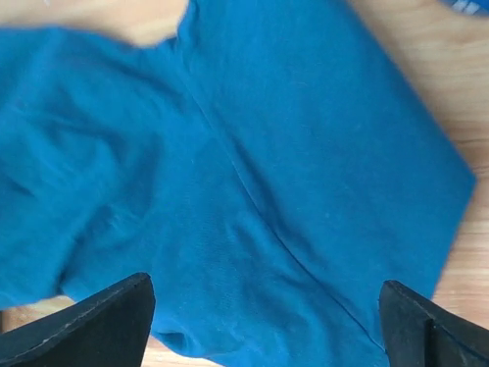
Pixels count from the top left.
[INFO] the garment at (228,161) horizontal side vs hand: Left
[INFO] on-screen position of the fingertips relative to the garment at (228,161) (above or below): Below
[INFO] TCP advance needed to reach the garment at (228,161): 4.0in
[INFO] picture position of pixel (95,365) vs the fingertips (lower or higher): Lower
